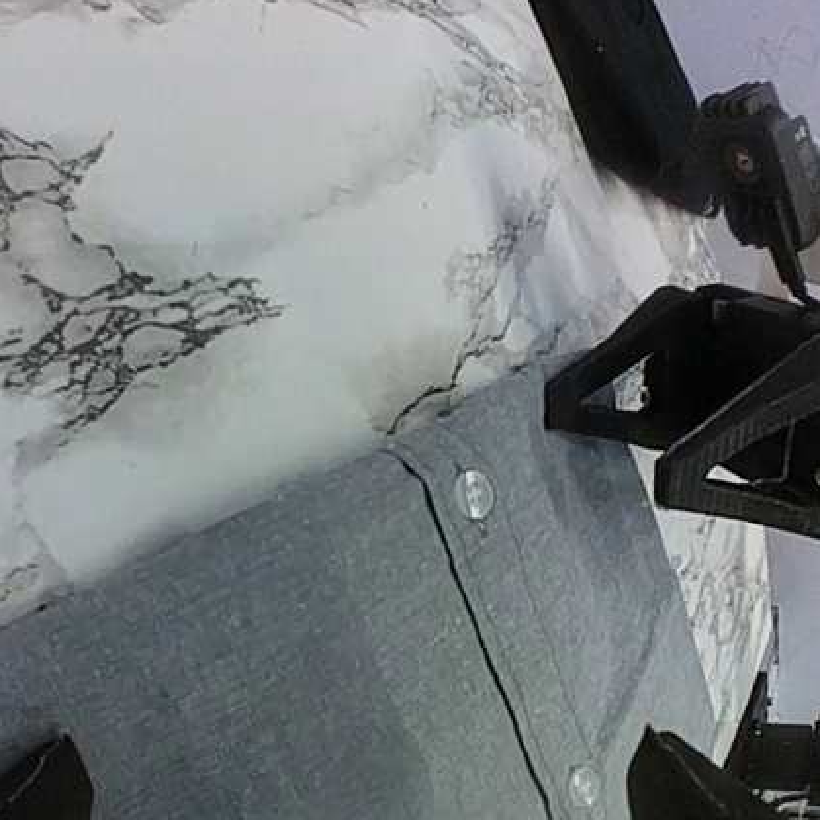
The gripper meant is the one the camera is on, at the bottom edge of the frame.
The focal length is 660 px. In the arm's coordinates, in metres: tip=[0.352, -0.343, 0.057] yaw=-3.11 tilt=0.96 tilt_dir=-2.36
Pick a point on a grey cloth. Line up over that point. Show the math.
Grey cloth: at (347, 693)
Going straight down, the gripper lands at: (232, 742)
Offset right in the picture ≈ 0.029 m
Offset up in the picture ≈ 0.006 m
Picture right, in the arm's axes = (cos(yaw), sin(yaw)) = (cos(-3.11), sin(-3.11)) = (-1.000, -0.032)
Picture up, in the arm's axes = (-sin(yaw), cos(yaw)) = (0.032, -1.000)
Move = offset right × picture right + offset up × picture up = 0.029 × (-1.000, -0.032) + 0.006 × (0.032, -1.000) = (-0.029, -0.007) m
Target = tip + move = (0.352, -0.343) + (-0.029, -0.007) = (0.323, -0.350) m
Length of the move = √((-0.029)² + (-0.007)²) = 0.030 m
Lined up before moving (within 0.02 m)? 0.030 ≥ 0.02, so no
